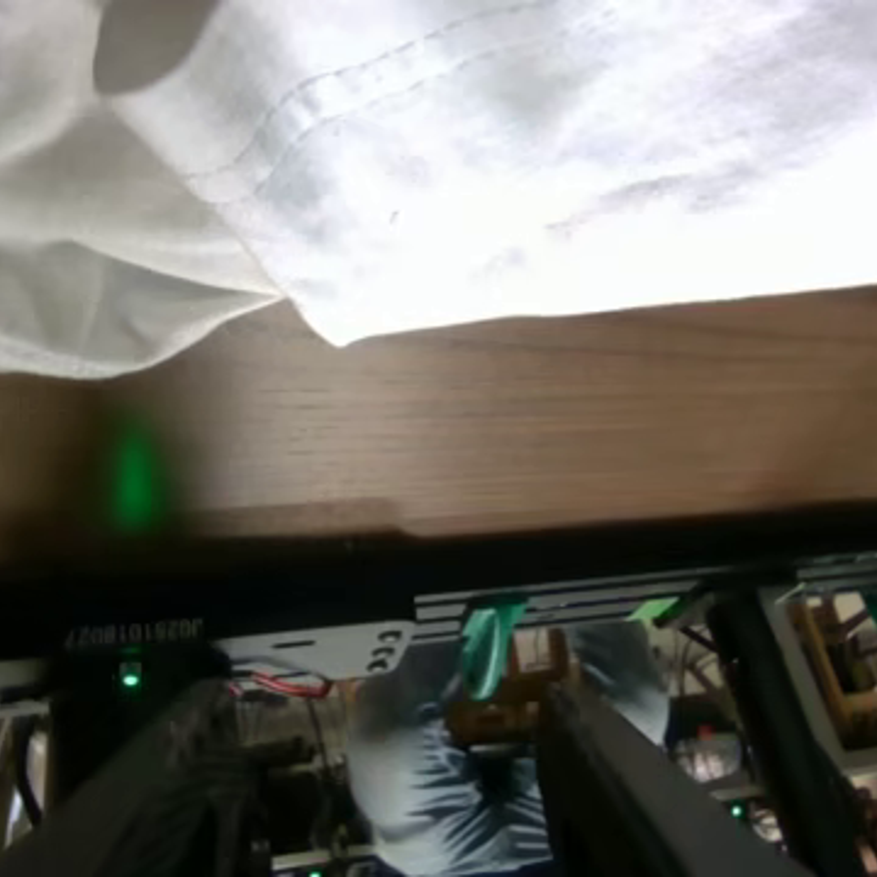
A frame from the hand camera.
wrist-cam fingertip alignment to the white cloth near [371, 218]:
Left 0 inches; up 2 inches.
